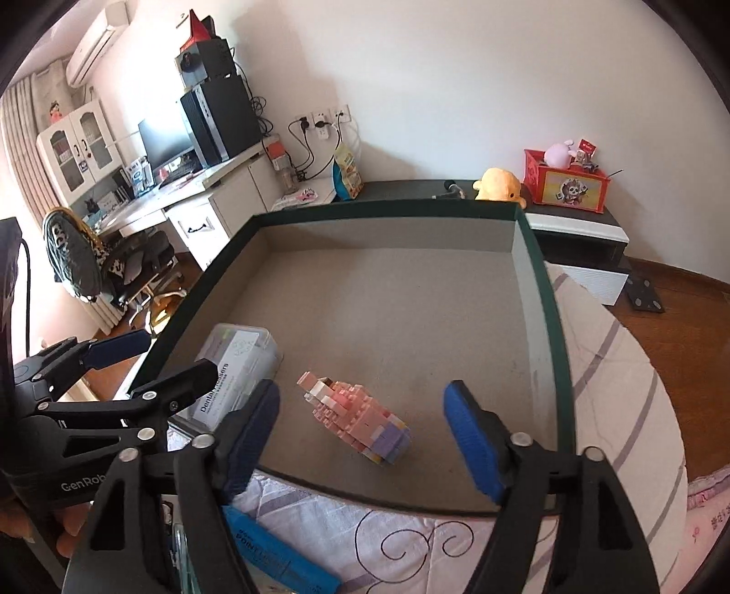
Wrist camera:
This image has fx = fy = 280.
From the camera, how far is point column 273, row 274?

Roughly 29 centimeters

checking depth order, point column 408, row 145 or point column 240, row 426 nearer the camera?

Point column 240, row 426

please estimate depth for point column 462, row 321

Roughly 21 centimeters

In this image, which is closer: point column 206, row 264 or point column 197, row 420?

Point column 197, row 420

What distance separates point column 375, row 337 from the camera?

Roughly 21 centimeters

How long would a straight line from point column 408, row 145 to point column 240, row 426 be?

Roughly 124 centimeters

